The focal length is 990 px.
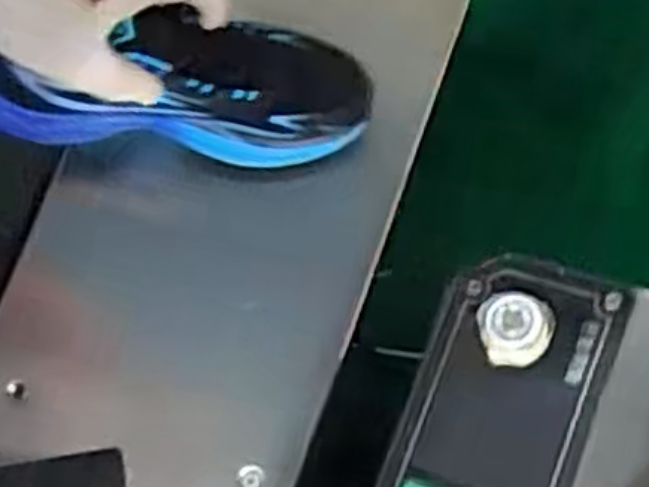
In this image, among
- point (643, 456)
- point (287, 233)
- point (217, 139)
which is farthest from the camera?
point (287, 233)

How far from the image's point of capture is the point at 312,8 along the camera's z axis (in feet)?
2.407

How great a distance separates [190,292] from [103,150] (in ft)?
0.483

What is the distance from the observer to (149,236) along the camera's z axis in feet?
2.791

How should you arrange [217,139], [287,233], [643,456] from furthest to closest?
[287,233] > [217,139] > [643,456]

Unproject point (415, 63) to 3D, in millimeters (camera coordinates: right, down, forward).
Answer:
(66, -131, 721)

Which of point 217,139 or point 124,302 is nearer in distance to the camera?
point 217,139

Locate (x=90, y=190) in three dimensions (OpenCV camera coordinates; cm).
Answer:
(-20.2, -4.6, 85.0)

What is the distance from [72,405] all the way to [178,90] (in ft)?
1.212

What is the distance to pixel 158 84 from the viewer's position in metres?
0.594

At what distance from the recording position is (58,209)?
2.823ft

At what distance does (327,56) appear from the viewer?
0.685 m

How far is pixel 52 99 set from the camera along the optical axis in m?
0.619

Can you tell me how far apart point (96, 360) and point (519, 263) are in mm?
441

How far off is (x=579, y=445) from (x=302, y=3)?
1.260 feet

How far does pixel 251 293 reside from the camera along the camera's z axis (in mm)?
829

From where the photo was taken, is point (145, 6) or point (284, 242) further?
point (284, 242)

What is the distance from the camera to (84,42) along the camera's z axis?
54.7 cm

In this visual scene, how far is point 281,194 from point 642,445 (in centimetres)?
37.3

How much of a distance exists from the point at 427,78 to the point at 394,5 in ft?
0.193

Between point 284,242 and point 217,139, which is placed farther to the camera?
point 284,242

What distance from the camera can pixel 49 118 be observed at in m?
0.633

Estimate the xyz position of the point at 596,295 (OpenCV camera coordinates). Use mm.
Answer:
(147, 28, 537)
